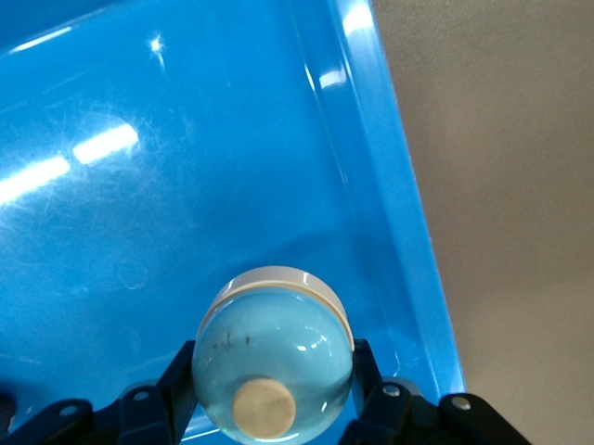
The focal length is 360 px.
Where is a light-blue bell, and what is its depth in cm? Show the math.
Pixel: (273, 357)
Edges: (193, 355), (353, 355)
Apparent size = 353 - 193 = 160 px
Real size: about 5.5 cm
Distance = focal length * real size / apparent size = 360 * 5.5 / 160 = 12.4 cm
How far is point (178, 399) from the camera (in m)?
0.126
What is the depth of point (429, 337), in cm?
16.1
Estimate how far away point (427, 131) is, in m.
0.164
